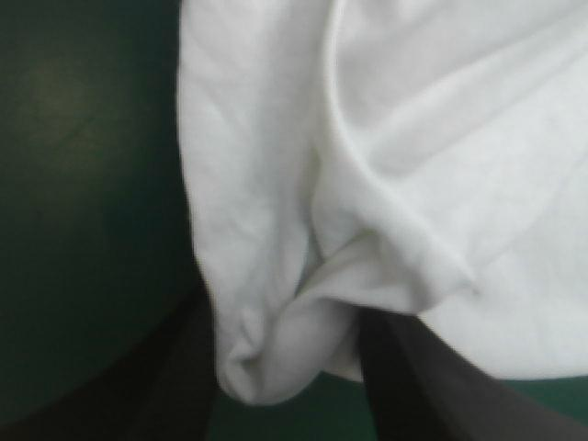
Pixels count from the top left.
| the surface at (412, 345) depth estimate | 8.6cm |
| distance camera to the surface at (190, 295) | 10.8cm |
| distance from the surface at (38, 284) to the surface at (503, 391) | 11.3cm |
| front-most of the surface at (107, 91), the surface at (503, 391) | The surface at (503, 391) |
| depth of the surface at (38, 284) | 12.3cm |
| depth at the surface at (84, 89) | 10.2cm |
| the surface at (141, 200) camera distance | 11.3cm |
